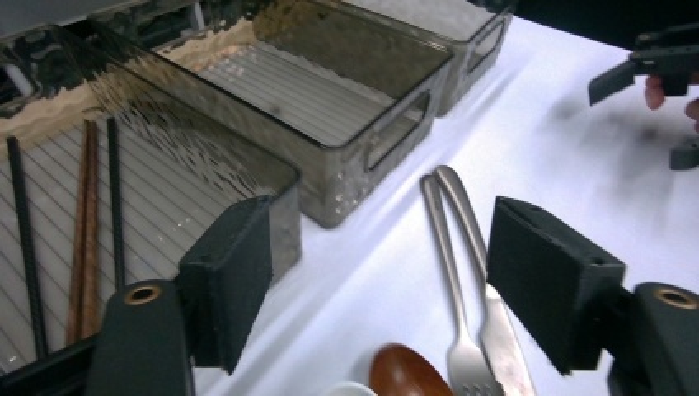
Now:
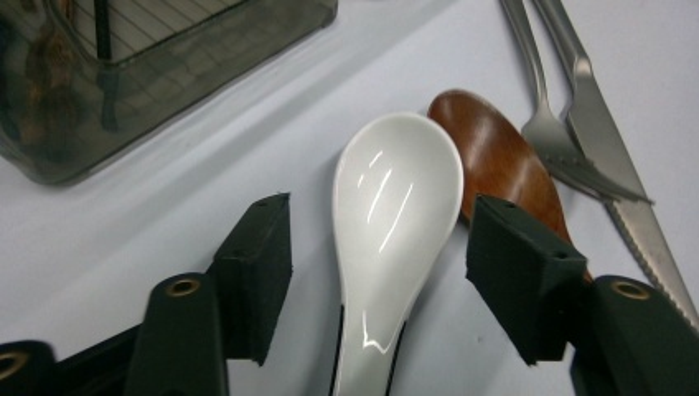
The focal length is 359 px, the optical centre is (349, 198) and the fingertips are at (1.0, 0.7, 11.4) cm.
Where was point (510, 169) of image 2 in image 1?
out of view
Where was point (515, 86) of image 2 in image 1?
[441, 308]
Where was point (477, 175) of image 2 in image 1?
out of view
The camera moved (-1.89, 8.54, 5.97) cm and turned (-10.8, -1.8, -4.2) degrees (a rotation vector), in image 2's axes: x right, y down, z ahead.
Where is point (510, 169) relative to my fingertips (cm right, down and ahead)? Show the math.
In image 1: out of view, so can't triangulate
Depth ≈ 12.2 cm
Right of the camera = (x − centre x) × depth / focal length = (510 − 349) × 12.2 / 359 = 5.5 cm
Down from the camera = (y − centre y) × depth / focal length = (169 − 198) × 12.2 / 359 = -1.0 cm
From the fingertips = (right, down, depth) − fingertips = (5.5, -1.0, 12.2) − (1.0, 0.7, 11.4) = (4.5, -1.7, 0.8) cm
Between the fingers? maybe
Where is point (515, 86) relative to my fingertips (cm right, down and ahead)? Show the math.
In image 1: (441, 308)
Lens distortion: small
Without the rotation = (441, 308) rotated by (10.8, 1.8, 4.2) degrees = (444, 244)
Parallax in y = 244 − 86 = 158 px
Pixels from centre = 244 − 198 = 46 px
Depth = (focal length × move down − pixels from centre × move ahead) / parallax = (359 × 8.54 − 46 × 5.97) / 158 = (3065.86 − 274.62) / 158 = 2791.24 / 158 = 17.7 cm
Right of the camera = (x − centre x) × depth / focal length = (515 − 349) × 17.7 / 359 = 8.2 cm
Down from the camera = (y − centre y) × depth / focal length = (86 − 198) × 17.7 / 359 = -5.5 cm
From the fingertips = (right, down, depth) − fingertips = (8.2, -5.5, 17.7) − (1.0, 0.7, 11.4) = (7.2, -6.2, 6.3) cm
Between the fingers? no
